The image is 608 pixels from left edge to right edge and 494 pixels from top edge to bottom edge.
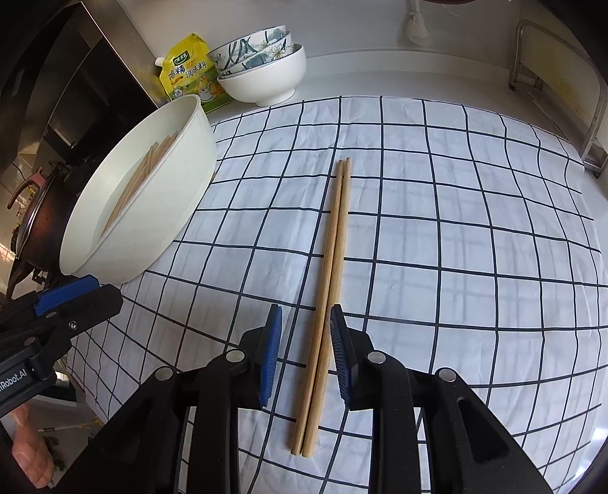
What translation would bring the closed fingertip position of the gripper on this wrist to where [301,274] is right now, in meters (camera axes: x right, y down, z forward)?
(-0.004, -0.026, 0.039)

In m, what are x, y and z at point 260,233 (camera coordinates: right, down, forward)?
(-0.038, -0.021, 0.192)

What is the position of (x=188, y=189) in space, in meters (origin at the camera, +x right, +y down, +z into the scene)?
(-0.114, -0.068, 0.201)

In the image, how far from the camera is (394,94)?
24.9 cm

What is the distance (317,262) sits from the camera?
16.9 centimetres

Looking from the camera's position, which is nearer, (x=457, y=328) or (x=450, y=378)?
(x=450, y=378)

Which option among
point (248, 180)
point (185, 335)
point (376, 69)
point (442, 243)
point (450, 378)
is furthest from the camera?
point (376, 69)

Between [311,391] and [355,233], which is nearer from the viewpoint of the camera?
[311,391]

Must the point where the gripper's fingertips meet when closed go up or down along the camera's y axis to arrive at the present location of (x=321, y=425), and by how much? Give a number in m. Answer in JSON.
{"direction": "down", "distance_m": 0.069}

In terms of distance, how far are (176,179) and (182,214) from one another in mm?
39

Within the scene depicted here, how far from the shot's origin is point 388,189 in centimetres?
18.0

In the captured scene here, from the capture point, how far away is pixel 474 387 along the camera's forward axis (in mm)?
103

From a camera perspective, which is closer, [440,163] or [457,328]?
[457,328]

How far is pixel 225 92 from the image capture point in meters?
0.339

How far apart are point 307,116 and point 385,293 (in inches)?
8.55

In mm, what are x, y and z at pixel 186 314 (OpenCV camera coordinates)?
(-104, 49, 181)

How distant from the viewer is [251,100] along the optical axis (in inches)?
10.88

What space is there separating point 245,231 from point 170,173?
0.088 metres

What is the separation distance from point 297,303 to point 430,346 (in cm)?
9.5

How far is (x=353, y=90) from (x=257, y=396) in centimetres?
36.8

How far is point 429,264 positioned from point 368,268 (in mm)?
44

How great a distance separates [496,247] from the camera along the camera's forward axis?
5.27 inches

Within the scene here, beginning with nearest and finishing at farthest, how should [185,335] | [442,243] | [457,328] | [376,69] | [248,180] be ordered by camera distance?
[457,328] < [442,243] < [185,335] < [248,180] < [376,69]

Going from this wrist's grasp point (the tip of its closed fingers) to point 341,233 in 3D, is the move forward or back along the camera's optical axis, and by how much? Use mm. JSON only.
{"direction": "forward", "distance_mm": 41}

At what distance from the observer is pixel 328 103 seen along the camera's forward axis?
0.229m

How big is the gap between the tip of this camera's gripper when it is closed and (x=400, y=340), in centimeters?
6.0

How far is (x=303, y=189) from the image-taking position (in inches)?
7.99
